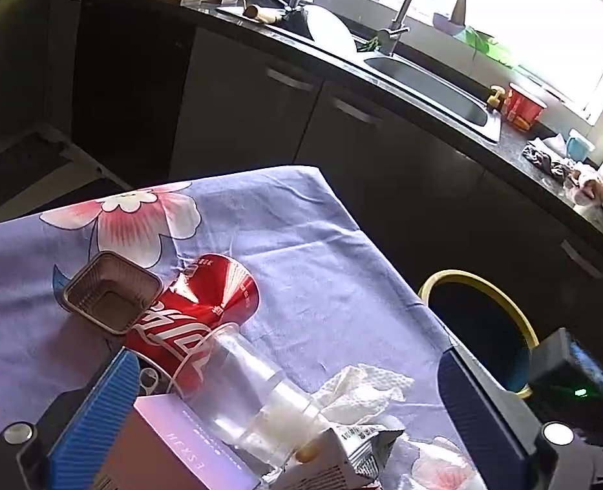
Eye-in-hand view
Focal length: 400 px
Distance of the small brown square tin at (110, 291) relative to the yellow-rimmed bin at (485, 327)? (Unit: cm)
I'd say 57.3 centimeters.
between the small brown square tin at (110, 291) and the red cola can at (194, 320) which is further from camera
The small brown square tin is further away.
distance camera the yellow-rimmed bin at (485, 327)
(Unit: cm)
Depth: 61.6 centimeters.
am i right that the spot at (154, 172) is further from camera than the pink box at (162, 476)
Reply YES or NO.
YES
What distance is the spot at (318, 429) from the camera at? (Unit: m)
0.235 meters or so.
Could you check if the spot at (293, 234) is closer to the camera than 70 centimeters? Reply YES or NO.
YES
